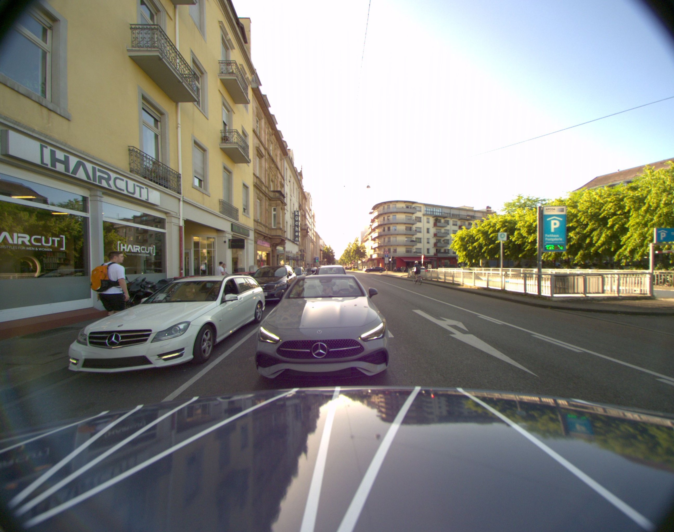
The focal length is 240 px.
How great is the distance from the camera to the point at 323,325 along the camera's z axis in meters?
3.24

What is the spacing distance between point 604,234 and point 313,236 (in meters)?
61.4

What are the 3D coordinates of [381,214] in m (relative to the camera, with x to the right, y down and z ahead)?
(11.62, -14.48, 63.93)

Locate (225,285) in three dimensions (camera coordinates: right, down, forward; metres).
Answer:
(-2.57, 0.38, 5.40)

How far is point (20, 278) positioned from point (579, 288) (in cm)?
2162

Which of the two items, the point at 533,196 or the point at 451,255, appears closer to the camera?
the point at 533,196

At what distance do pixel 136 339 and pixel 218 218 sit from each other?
11489mm

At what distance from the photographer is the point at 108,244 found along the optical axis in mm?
32434

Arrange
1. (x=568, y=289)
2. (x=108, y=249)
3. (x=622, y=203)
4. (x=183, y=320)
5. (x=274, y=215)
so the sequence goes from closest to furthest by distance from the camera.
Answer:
1. (x=183, y=320)
2. (x=568, y=289)
3. (x=622, y=203)
4. (x=274, y=215)
5. (x=108, y=249)

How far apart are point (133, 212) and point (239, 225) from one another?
26.4 ft

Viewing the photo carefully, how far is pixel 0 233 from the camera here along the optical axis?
27.5 feet

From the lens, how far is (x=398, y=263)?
61457 millimetres

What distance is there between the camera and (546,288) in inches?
383

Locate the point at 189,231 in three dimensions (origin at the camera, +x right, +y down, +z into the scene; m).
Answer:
(-8.35, -2.11, 13.33)

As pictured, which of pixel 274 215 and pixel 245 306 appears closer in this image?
pixel 245 306

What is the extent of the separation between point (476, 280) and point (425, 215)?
5403 cm

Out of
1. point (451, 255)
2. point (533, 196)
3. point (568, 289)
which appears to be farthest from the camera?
point (451, 255)

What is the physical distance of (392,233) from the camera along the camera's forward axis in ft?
197

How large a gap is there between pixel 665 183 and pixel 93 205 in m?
25.7

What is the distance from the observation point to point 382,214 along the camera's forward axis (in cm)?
6319

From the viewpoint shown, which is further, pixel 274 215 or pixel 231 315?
pixel 274 215

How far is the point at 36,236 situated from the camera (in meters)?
9.34

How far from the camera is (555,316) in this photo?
791cm
